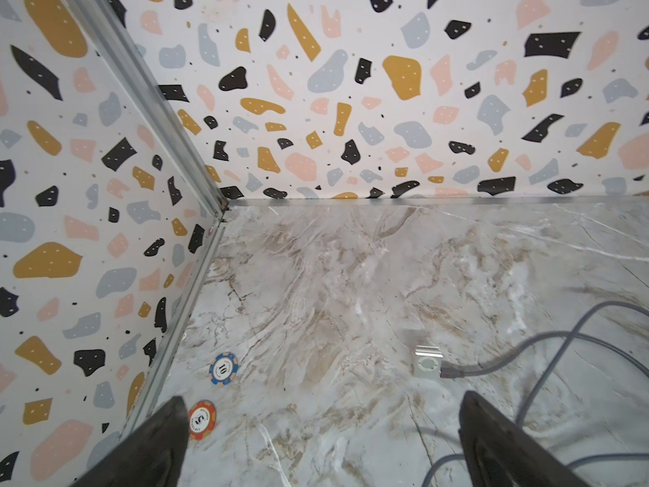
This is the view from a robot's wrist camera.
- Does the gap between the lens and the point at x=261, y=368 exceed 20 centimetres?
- yes
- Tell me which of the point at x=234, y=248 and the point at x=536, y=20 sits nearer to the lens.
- the point at x=536, y=20
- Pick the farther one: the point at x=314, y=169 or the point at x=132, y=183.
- the point at x=314, y=169
